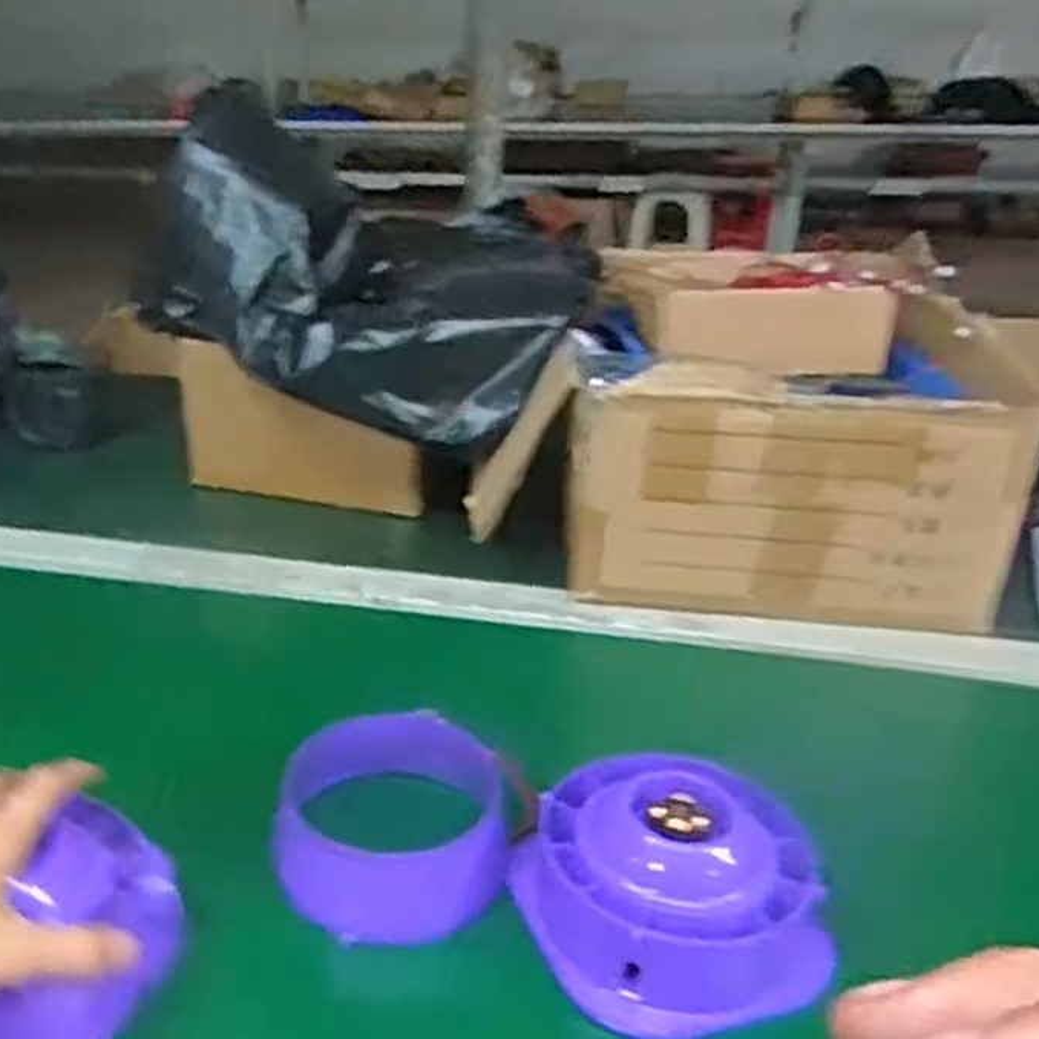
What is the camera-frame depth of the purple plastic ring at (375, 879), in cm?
57.9
